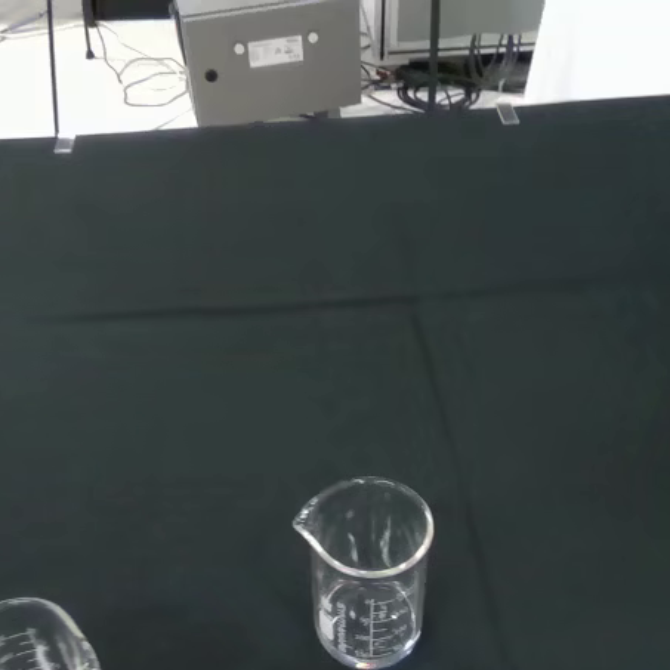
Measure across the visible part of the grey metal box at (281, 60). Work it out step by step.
Actual size: about 39.0 cm
Edges: (186, 63), (358, 59)
Apparent size = sqrt((358 - 186)^2 + (63 - 59)^2) = 172 px
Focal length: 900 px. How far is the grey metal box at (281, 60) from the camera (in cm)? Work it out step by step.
Depth = focal length * actual size / apparent size = 900 * 39.0 / 172 = 204.1 cm
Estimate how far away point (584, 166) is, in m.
0.933
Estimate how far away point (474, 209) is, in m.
0.881
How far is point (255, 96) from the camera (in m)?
2.077
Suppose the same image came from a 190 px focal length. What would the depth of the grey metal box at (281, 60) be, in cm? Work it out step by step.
Depth = focal length * actual size / apparent size = 190 * 39.0 / 172 = 43.1 cm
